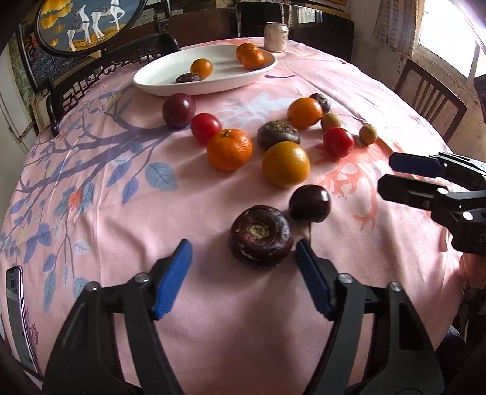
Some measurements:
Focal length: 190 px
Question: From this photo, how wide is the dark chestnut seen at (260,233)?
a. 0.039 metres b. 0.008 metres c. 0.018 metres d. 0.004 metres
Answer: a. 0.039 metres

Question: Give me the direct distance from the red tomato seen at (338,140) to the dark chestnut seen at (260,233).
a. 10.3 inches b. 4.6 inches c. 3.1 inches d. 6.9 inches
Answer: b. 4.6 inches

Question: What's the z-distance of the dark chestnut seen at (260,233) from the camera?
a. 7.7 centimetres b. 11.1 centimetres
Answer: b. 11.1 centimetres

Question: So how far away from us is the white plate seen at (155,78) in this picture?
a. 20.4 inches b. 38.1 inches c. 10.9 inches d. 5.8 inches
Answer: c. 10.9 inches

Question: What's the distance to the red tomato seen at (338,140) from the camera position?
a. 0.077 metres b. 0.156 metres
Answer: b. 0.156 metres

